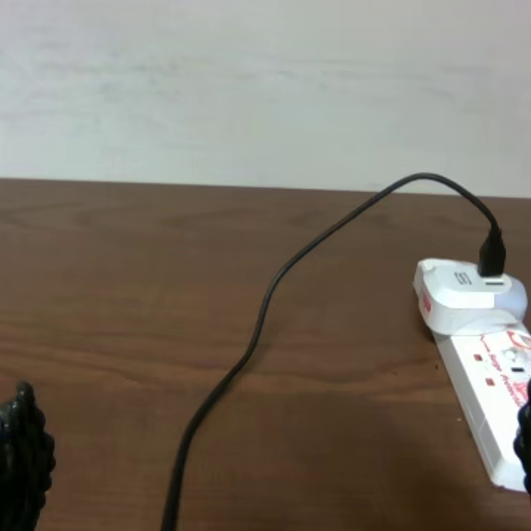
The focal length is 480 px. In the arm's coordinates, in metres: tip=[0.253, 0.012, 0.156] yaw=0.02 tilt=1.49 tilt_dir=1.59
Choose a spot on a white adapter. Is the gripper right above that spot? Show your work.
White adapter: pixel (474, 307)
Where the gripper would land: below the image
Gap right in the image: about 0.137 m
Gap up in the image: about 0.204 m
Image right, in the arm's axes = (cos(yaw), sin(yaw)) = (cos(0.02), sin(0.02)) = (1.000, 0.020)
Image up, in the arm's axes = (-sin(yaw), cos(yaw)) = (-0.020, 1.000)
Move = gap right * image right + gap up * image up = 0.137 * (1.000, 0.020) + 0.204 * (-0.020, 1.000) = (0.133, 0.207) m
New position = tip + move = (0.253, 0.012) + (0.133, 0.207) = (0.386, 0.219) m
Length of the move = sqrt(0.133^2 + 0.207^2) = 0.246 m
Lined up (within 0.02 m)? 0.246 >= 0.02, so no
